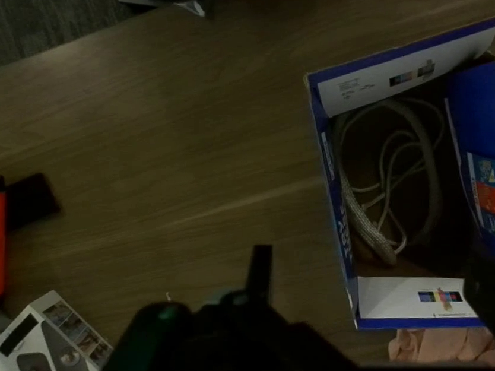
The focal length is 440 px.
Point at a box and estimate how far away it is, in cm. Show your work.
Pixel: (443, 69)
Endpoints: (403, 46), (454, 326)
Size in pixels = √((454 − 403)² + (326 − 46)²) = 285 px
Real size ≈ 25.8 cm
Distance = focal length × real size / size in pixels = 440 × 25.8 / 285 = 39.8 cm
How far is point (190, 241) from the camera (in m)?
0.667
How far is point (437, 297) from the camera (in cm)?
43.6
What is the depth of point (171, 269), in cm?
68.1
